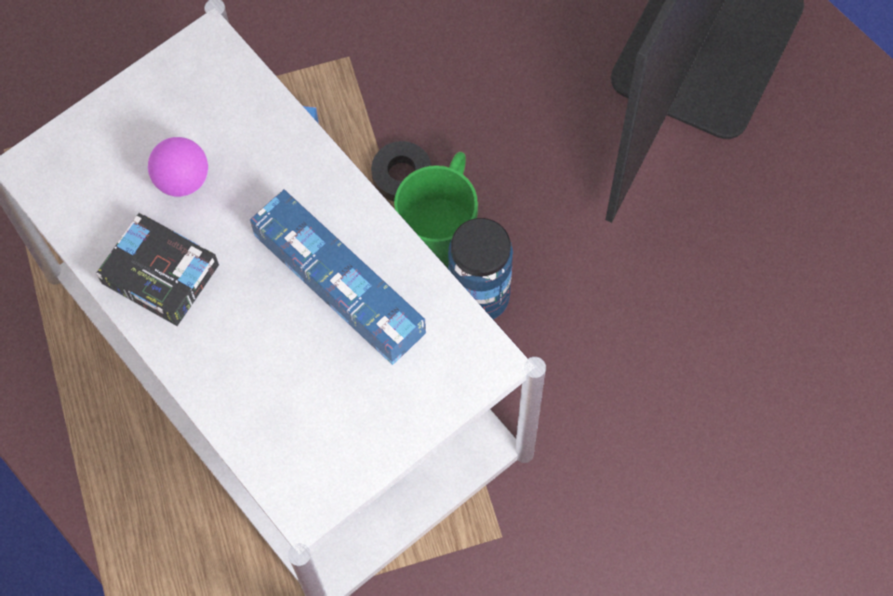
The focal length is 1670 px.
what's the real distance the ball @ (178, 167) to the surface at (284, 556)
0.4 metres

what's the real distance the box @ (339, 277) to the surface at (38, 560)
1.1 metres

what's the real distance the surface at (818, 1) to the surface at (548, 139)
0.4 metres

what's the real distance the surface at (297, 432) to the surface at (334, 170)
0.3 metres

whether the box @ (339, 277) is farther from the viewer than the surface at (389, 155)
No

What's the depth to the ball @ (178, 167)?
1.5 metres

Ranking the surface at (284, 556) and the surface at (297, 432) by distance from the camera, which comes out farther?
The surface at (284, 556)

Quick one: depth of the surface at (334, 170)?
1.6 metres

